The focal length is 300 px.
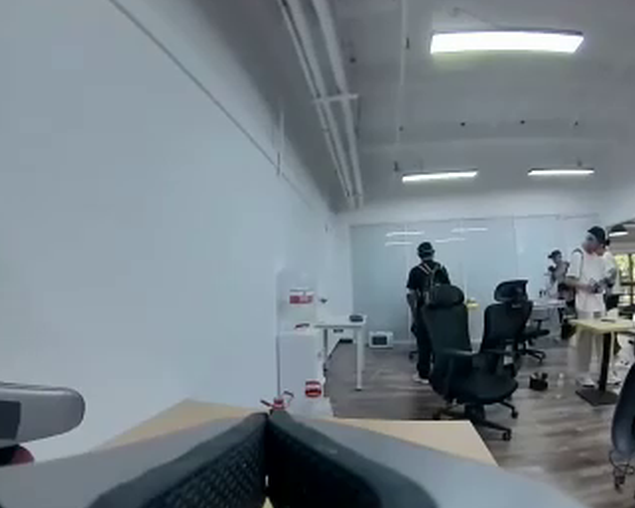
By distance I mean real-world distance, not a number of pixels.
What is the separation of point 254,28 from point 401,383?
3.55m

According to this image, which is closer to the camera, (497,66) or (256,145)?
(256,145)

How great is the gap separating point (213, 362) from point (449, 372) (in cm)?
152.1

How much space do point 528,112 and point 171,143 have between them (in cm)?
493.4

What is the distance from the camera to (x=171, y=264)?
3.225 feet

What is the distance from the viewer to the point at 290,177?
8.426ft

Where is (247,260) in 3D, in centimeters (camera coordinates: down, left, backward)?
(3.9, 39.1, -163.6)

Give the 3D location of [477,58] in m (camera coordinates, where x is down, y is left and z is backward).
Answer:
(-2.131, -1.807, -2.859)

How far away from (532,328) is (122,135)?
449.1 cm

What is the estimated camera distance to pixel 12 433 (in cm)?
7.9

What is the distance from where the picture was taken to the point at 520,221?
467.3 centimetres

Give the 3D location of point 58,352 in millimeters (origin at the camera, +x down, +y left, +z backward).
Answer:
(230, 595, -524)

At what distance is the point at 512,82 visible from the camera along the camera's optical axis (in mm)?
3215

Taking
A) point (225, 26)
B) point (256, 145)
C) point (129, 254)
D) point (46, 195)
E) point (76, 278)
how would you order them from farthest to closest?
1. point (256, 145)
2. point (225, 26)
3. point (129, 254)
4. point (76, 278)
5. point (46, 195)

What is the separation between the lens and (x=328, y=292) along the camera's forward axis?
12.878ft

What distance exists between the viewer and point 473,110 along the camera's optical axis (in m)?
3.92

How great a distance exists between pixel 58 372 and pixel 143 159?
0.68 metres

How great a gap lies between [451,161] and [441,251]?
4.884ft

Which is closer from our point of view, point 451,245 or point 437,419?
point 437,419

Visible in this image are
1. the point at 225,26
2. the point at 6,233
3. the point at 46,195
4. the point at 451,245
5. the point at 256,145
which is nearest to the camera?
the point at 6,233

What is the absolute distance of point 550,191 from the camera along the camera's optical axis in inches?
180.80

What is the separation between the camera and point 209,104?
1.26 metres

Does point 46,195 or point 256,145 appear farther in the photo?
point 256,145
